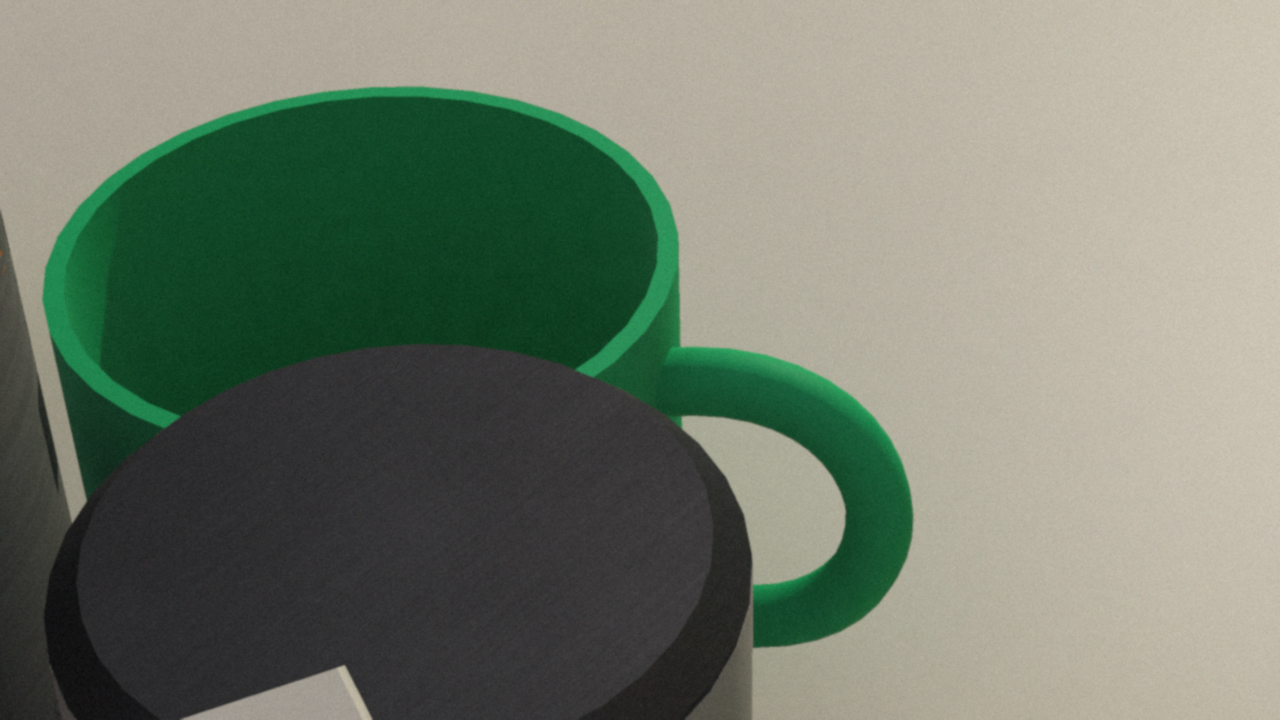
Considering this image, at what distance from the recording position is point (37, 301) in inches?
18.59

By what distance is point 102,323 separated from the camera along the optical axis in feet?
1.198

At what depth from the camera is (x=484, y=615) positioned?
0.787 feet

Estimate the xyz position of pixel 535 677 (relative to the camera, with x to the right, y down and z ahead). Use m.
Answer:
(-0.010, 0.031, 0.233)

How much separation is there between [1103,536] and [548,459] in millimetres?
176

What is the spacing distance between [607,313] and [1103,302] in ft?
0.398

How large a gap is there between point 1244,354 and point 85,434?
0.729 ft

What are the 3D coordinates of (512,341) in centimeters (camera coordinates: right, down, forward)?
(-2.2, -0.3, 40.7)

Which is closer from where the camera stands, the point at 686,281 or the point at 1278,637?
the point at 1278,637

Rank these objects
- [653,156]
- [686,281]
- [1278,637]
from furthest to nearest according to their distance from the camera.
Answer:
[653,156], [686,281], [1278,637]

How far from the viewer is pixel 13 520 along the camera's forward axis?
278mm

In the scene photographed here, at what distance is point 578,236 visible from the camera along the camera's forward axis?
38.4cm

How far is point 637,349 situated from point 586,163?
52mm

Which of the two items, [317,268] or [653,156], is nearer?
[317,268]

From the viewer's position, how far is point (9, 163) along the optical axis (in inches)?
20.17

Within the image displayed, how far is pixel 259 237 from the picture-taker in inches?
15.39

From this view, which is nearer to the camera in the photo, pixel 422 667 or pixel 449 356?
pixel 422 667

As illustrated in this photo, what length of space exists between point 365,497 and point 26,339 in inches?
2.21

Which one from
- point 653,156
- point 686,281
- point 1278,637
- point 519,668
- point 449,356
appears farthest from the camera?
point 653,156

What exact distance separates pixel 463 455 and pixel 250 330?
14.8cm

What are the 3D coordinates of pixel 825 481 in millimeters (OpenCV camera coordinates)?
(33, 21, 423)

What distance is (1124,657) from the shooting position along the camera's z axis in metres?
0.387

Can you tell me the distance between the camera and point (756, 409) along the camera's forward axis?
33.8 centimetres
